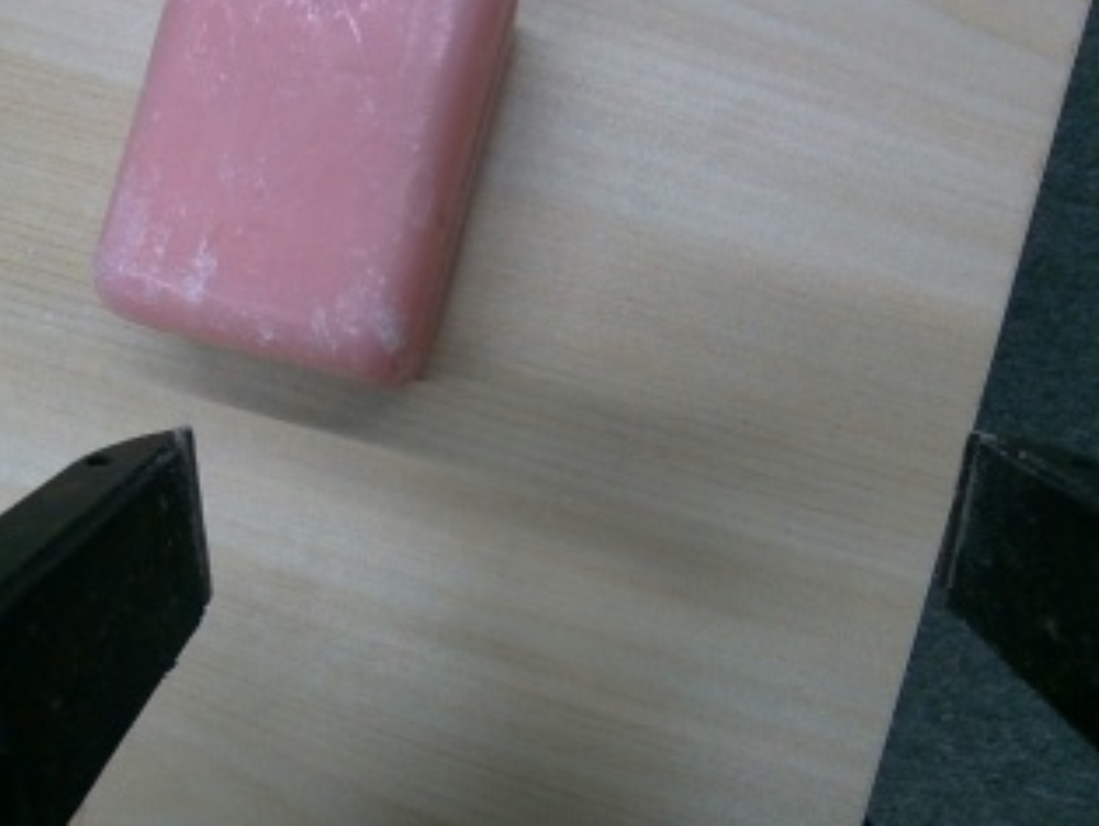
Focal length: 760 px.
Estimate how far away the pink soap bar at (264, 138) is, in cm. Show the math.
Actual size ≈ 5.3 cm
Opposite edges: (139, 106), (467, 191)
Size in pixels = √((467 − 139)² + (191 − 106)²) = 339 px
Distance = focal length × actual size ÷ size in pixels = 760 × 5.3 ÷ 339 = 11.9 cm
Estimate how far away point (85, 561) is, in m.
0.068
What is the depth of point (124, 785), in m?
0.146
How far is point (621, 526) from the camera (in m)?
0.140
